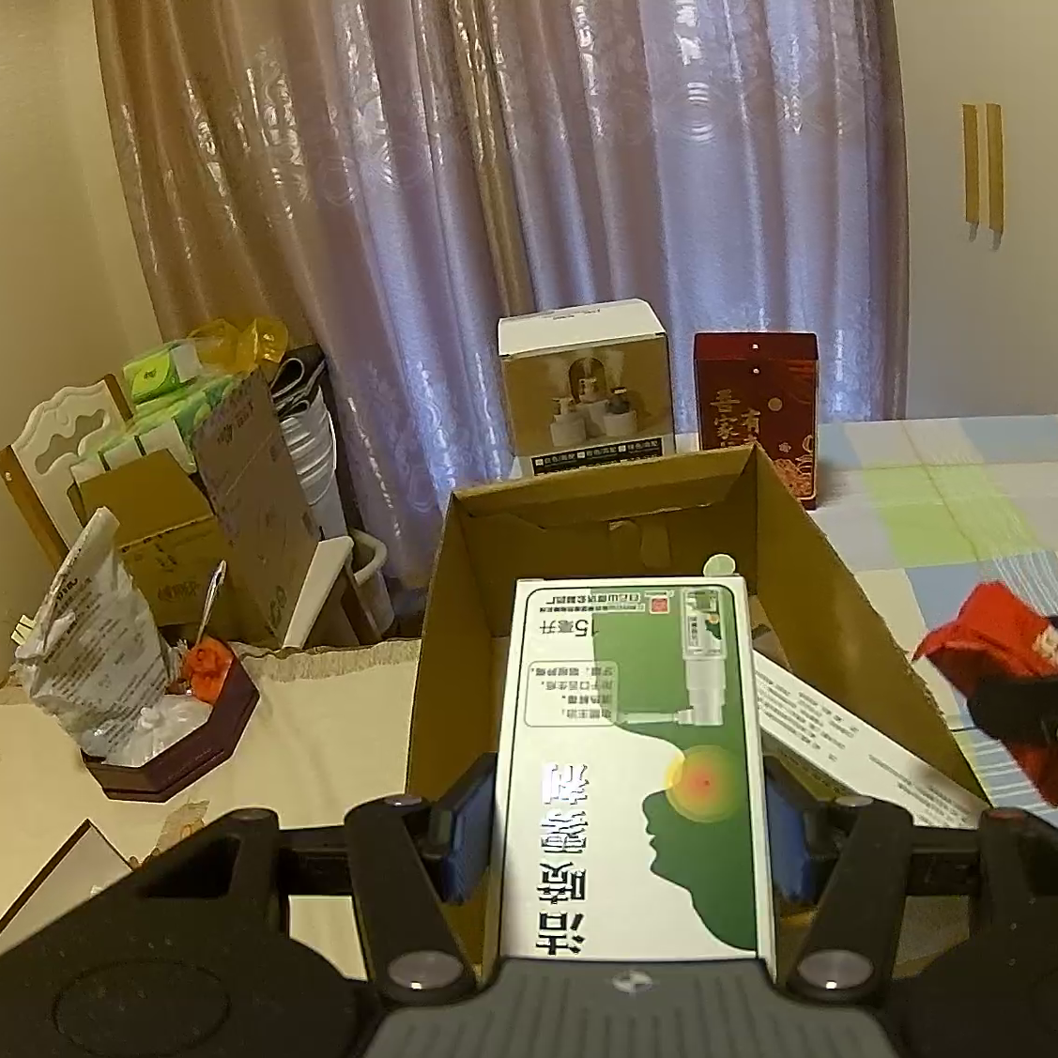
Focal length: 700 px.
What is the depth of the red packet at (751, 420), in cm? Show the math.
Real span ≈ 10.0 cm
Edges: (699, 420), (816, 420)
Span in pixels = 816 - 699 = 117 px
Distance = focal length * real span / span in pixels = 700 * 10.0 / 117 = 59.8 cm
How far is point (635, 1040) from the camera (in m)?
0.05
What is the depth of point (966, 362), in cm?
117.3
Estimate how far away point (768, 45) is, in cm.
111.1
